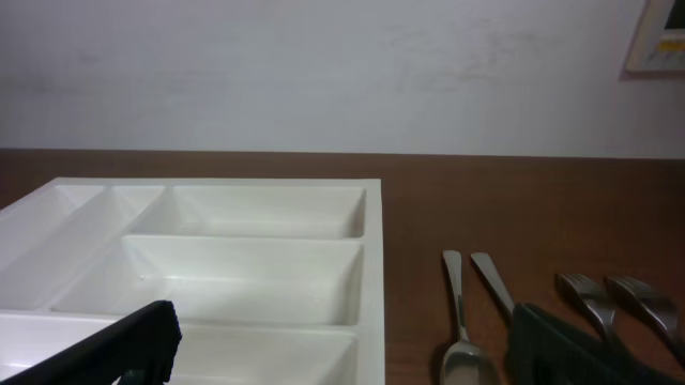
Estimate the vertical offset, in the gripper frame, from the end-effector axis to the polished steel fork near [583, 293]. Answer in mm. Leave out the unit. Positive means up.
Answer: -140
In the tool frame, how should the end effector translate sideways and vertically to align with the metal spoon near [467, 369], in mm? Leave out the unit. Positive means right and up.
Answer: [95, -158]
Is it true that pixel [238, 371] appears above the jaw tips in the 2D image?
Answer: no
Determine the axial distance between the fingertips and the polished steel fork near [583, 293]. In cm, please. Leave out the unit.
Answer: 17.1
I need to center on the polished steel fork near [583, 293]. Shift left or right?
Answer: right
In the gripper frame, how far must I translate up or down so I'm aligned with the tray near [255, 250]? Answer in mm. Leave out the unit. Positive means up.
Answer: -120
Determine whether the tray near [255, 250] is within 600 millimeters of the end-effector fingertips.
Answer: yes
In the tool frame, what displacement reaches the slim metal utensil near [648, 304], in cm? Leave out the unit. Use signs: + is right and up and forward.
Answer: [26.1, -13.8, 15.6]
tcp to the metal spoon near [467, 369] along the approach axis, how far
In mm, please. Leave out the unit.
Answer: 109
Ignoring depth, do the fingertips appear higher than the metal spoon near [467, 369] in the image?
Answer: yes
